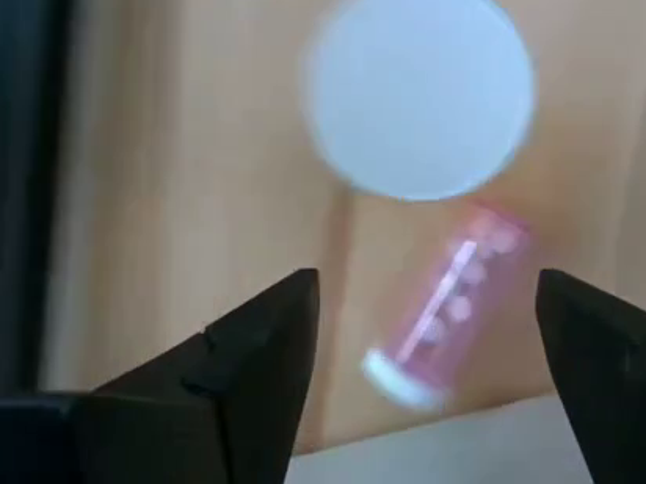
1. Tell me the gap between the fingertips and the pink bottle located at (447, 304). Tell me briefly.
About 6.3 cm from the pink bottle located at (447, 304).
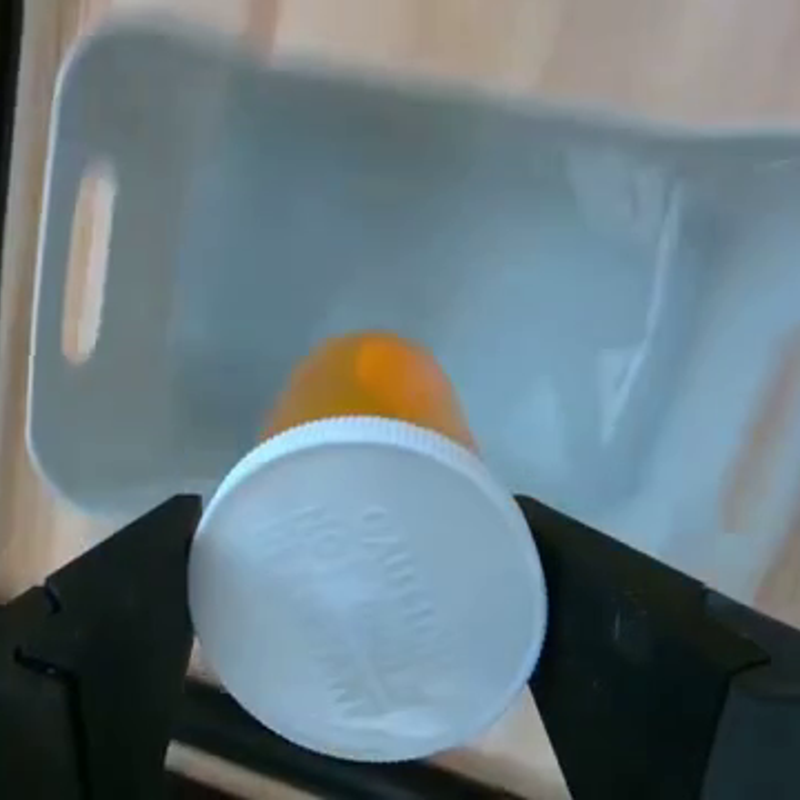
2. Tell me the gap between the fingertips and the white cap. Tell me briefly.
About 2.1 cm from the white cap.
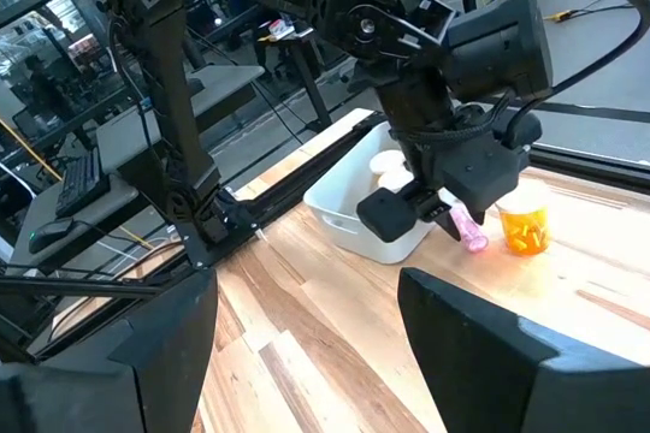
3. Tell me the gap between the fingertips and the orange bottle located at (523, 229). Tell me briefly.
About 34.7 cm from the orange bottle located at (523, 229).
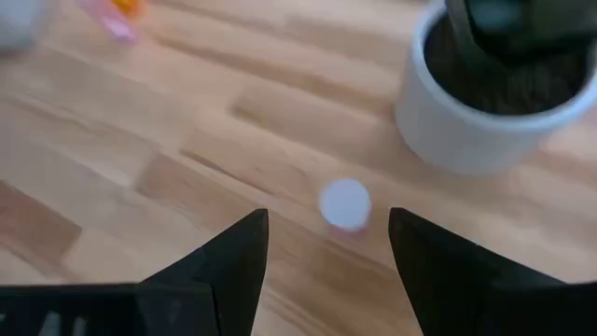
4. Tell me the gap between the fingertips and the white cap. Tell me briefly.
About 11.3 cm from the white cap.
